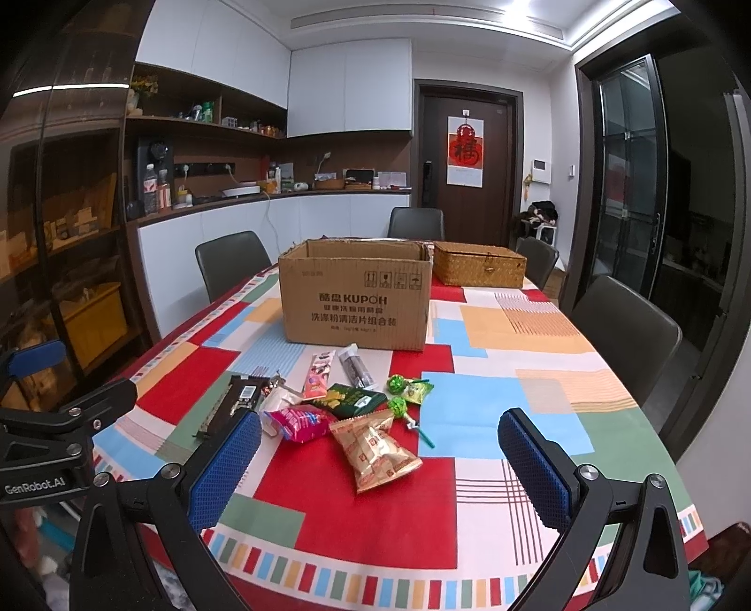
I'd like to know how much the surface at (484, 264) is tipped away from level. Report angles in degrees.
Approximately 87 degrees.
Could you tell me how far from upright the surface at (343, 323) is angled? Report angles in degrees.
Approximately 3 degrees.
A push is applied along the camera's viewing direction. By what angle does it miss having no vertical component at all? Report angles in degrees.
Approximately 23 degrees.
